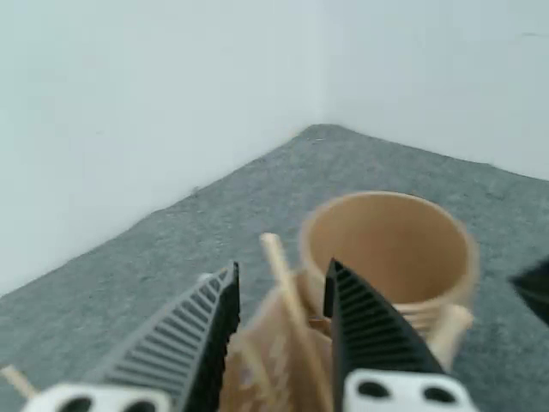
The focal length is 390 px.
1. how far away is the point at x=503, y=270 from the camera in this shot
Its depth is about 38.7 cm.
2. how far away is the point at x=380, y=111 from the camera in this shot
Its depth is about 68.8 cm.
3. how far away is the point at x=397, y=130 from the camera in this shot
Its depth is about 68.5 cm.
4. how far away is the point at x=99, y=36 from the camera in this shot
Its depth is about 41.5 cm.
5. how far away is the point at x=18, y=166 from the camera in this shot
Its depth is about 41.2 cm.
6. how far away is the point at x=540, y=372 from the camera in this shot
Its depth is about 30.5 cm.
